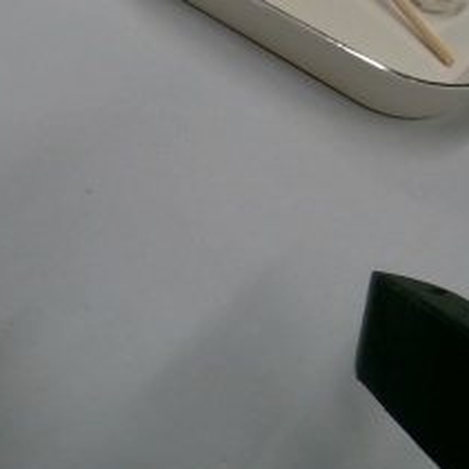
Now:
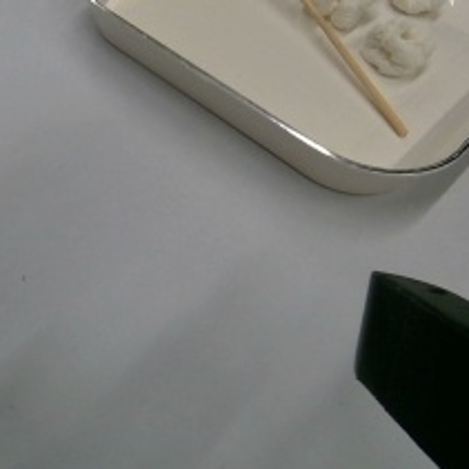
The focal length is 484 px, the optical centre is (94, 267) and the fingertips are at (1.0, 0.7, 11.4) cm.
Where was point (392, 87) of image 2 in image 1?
[437, 22]
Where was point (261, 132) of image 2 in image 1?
[312, 56]
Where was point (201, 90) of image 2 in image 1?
[251, 19]
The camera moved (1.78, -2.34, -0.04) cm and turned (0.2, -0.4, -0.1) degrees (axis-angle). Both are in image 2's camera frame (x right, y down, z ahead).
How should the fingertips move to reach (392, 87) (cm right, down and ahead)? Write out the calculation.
In image 1: (437, 22)
Lens distortion: small
With the camera's turn undone = (437, 22) rotated by (-0.2, 0.4, 0.1) degrees = (442, 24)
Disparity in y = 24 - 87 = -63 px
Pixels from centre = 24 - 267 = -243 px
Depth = (focal length · move down - pixels from centre · move ahead) / disparity = (484 · (-2.34) - (-243) · (-0.04)) / (-63) = (-1132.56 - 9.72) / (-63) = -1142.28 / (-63) = 18.1 cm
Right of the camera ≈ 11.3 cm
Down from the camera ≈ -6.8 cm
From the fingertips = (right, down, depth) - fingertips = (11.3, -6.8, 18.1) - (1.0, 0.7, 11.4) = (10.3, -7.5, 6.7) cm
Between the fingers? no
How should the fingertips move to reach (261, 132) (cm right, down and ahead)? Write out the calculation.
In image 1: (312, 56)
Lens distortion: small
With the camera's turn undone = (312, 56) rotated by (-0.2, 0.4, 0.1) degrees = (316, 58)
Disparity in y = 58 - 132 = -74 px
Pixels from centre = 58 - 267 = -209 px
Depth = (focal length · move down - pixels from centre · move ahead) / disparity = (484 · (-2.34) - (-209) · (-0.04)) / (-74) = (-1132.56 - 8.36) / (-74) = -1140.92 / (-74) = 15.4 cm
Right of the camera = (x - centre x) · depth / focal length = (261 - 94) · 15.4 / 484 = 5.3 cm
Down from the camera = (y - centre y) · depth / focal length = (132 - 267) · 15.4 / 484 = -4.3 cm
From the fingertips = (right, down, depth) - fingertips = (5.3, -4.3, 15.4) - (1.0, 0.7, 11.4) = (4.3, -5.0, 4.0) cm
Between the fingers? no
